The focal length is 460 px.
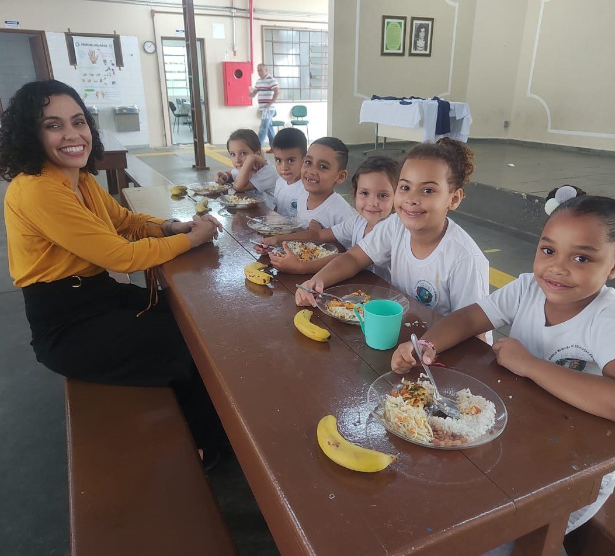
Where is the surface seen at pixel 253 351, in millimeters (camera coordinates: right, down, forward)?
(-134, 182, 1128)

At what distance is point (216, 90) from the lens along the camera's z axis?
35.7 feet

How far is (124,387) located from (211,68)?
34.9 feet

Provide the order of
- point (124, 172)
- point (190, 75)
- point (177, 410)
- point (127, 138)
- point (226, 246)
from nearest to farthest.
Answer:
point (177, 410) < point (226, 246) < point (124, 172) < point (190, 75) < point (127, 138)

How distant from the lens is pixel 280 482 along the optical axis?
29.1 inches

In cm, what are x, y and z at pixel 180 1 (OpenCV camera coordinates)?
(-275, -601, 997)

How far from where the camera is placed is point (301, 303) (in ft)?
4.50

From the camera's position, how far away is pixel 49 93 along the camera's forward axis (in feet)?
5.51

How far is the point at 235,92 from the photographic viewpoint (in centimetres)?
1088

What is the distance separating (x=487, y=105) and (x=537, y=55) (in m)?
1.06

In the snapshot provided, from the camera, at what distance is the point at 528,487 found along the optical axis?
726mm

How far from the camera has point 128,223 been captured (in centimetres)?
225

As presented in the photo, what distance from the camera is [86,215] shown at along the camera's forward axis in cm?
162

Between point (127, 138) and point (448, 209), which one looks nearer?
point (448, 209)

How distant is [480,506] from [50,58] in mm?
11340

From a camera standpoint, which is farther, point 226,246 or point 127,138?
point 127,138

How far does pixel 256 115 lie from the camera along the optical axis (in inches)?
447

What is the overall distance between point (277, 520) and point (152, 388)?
0.98 meters

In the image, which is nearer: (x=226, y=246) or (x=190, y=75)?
(x=226, y=246)

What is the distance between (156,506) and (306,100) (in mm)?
11922

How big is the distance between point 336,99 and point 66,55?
5.93 m

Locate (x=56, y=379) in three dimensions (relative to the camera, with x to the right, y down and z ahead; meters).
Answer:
(-1.29, 0.52, 2.36)

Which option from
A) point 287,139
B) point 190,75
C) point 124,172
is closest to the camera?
point 287,139
